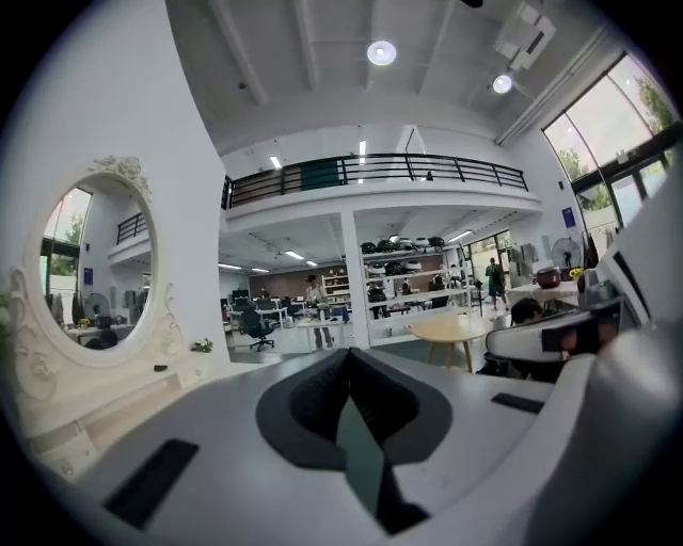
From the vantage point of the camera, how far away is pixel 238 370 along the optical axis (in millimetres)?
607

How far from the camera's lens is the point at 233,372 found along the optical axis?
585 mm

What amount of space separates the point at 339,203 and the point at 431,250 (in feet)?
6.008

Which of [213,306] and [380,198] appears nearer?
[213,306]

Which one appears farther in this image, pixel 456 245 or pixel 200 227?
pixel 456 245

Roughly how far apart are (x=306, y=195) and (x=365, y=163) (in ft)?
4.764

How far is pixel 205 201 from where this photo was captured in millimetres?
765

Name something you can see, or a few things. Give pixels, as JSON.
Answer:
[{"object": "mirror", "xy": [92, 272]}]

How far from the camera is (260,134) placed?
303.3 cm

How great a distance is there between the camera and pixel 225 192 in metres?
2.813

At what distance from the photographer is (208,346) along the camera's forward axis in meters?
0.595

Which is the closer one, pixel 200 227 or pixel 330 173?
pixel 200 227

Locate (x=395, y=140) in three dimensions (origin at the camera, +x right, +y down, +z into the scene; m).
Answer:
(1.467, -3.818, 3.810)

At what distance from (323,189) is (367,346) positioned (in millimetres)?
2821

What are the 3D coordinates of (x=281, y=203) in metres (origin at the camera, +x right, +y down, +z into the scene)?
(-1.163, -1.252, 2.712)

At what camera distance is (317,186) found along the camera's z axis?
2906 millimetres

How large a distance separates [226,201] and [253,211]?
892 millimetres

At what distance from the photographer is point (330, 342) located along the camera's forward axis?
3.273 meters
